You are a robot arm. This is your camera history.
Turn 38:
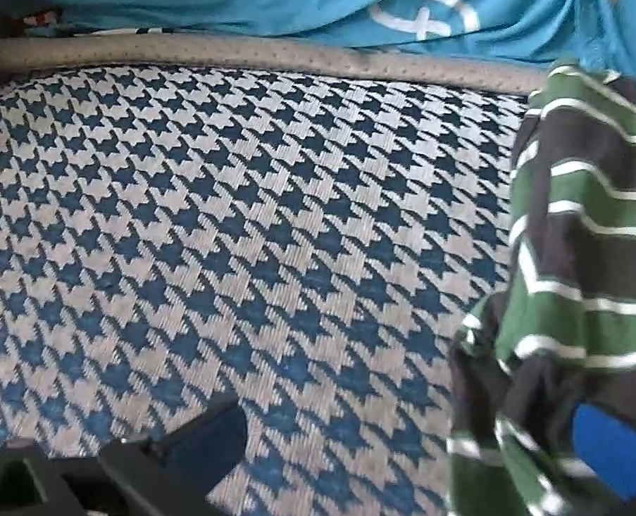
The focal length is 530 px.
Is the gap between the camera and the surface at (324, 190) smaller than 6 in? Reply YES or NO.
NO
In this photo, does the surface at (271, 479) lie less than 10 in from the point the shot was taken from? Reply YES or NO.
YES
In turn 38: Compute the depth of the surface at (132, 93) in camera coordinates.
12.7 in
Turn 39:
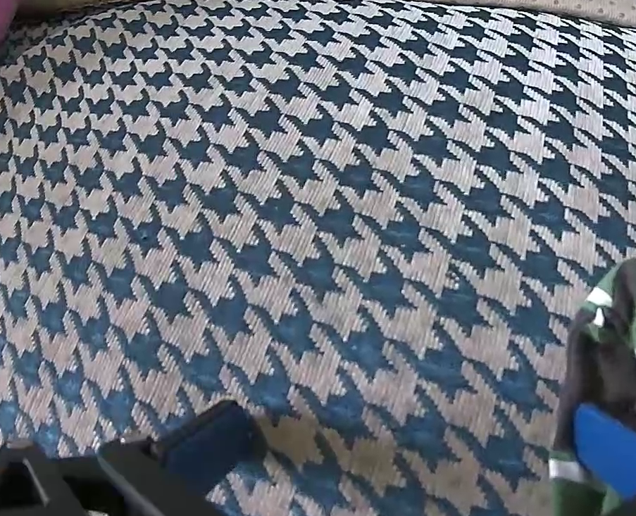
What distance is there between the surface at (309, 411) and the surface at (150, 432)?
2.0 in
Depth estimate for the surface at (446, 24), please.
9.7 in
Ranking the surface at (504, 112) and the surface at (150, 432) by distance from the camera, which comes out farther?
the surface at (504, 112)
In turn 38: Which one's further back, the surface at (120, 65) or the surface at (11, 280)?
the surface at (120, 65)
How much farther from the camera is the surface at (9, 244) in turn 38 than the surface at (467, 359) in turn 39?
3.8 in
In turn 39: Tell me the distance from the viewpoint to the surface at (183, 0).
11.7 in
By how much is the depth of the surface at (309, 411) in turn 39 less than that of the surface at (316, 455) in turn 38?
1.3 in
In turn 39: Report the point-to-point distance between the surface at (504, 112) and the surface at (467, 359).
4.3 in
